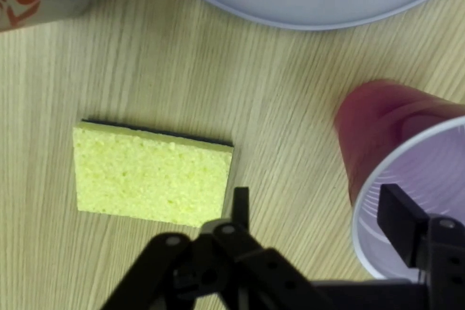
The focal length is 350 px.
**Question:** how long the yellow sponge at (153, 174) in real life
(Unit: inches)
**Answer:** The length of the yellow sponge at (153, 174) is about 4.3 in.

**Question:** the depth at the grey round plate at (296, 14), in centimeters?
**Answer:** The grey round plate at (296, 14) sits 21.3 cm from the camera.

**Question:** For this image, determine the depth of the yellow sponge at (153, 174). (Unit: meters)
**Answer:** The distance from the camera to the yellow sponge at (153, 174) is 0.254 m.

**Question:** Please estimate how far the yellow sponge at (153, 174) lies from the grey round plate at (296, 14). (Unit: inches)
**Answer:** Going straight from the yellow sponge at (153, 174) to the grey round plate at (296, 14) covers 5.7 in.

